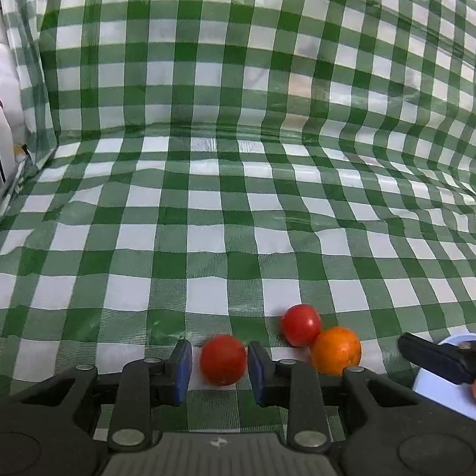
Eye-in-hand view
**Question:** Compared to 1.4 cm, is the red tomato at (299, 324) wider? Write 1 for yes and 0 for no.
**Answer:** 1

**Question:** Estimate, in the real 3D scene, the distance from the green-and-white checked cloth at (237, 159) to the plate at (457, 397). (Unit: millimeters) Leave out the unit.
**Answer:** 350

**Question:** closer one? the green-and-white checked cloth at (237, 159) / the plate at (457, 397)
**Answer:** plate

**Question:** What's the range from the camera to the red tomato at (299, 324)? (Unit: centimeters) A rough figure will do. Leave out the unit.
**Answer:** 21

